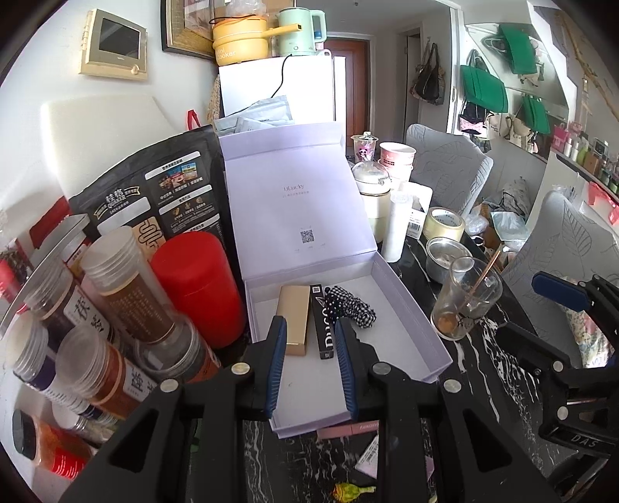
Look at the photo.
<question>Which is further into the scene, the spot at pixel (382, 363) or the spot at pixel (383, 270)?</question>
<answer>I think the spot at pixel (383, 270).</answer>
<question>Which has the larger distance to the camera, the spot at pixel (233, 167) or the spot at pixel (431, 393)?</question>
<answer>I think the spot at pixel (233, 167).</answer>
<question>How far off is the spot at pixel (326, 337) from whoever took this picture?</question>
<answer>About 30.2cm.</answer>
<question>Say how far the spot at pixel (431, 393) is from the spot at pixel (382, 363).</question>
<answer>Around 2.2cm.</answer>
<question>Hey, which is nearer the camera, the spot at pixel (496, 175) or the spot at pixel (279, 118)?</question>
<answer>The spot at pixel (279, 118) is closer to the camera.</answer>
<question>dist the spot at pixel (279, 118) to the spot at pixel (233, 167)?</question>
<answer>Estimated: 21.7cm.</answer>
